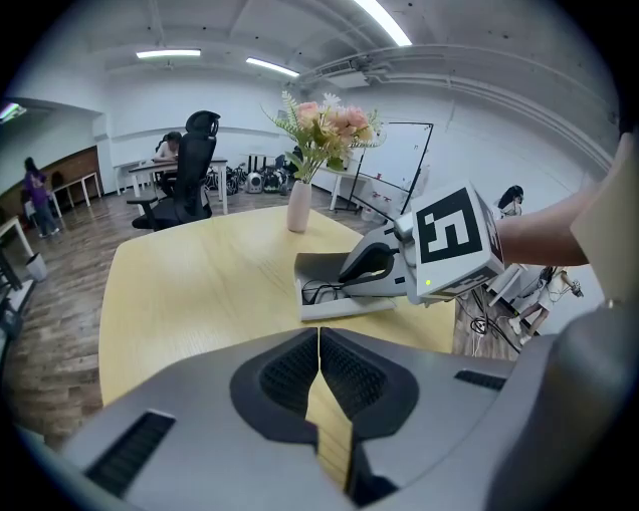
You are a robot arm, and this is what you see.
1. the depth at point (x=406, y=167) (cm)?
178.9
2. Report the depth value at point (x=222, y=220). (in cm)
38.5
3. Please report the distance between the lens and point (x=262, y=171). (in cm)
337.3
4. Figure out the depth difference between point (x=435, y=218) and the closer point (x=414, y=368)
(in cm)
6.5
